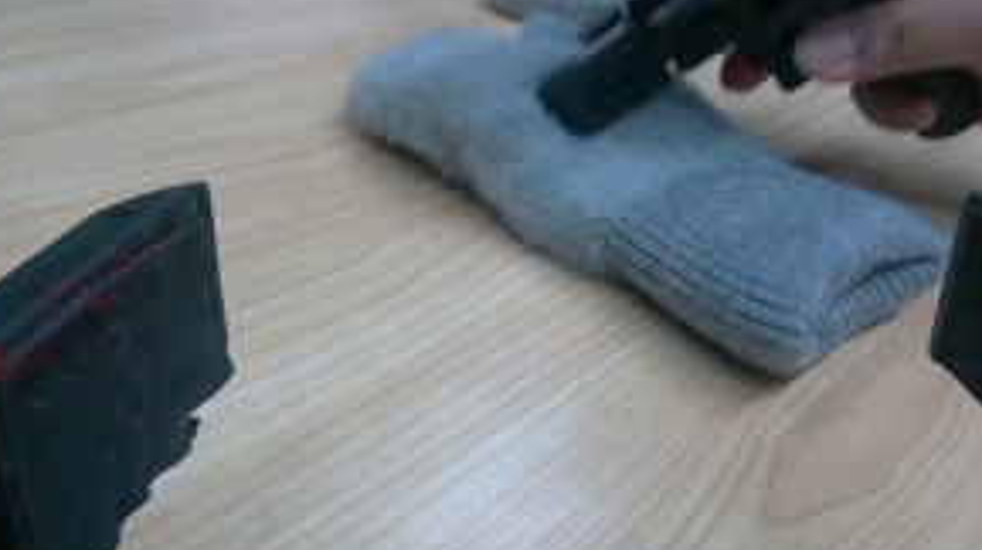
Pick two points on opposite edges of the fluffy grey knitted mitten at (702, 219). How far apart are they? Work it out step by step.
Real size ≈ 18.5 cm
Endpoints: (403, 49), (875, 318)
Size in the image = sqrt((875 - 403)^2 + (318 - 49)^2) = 543 px
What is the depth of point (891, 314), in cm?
21.8
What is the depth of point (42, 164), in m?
0.25
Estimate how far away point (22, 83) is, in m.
0.31
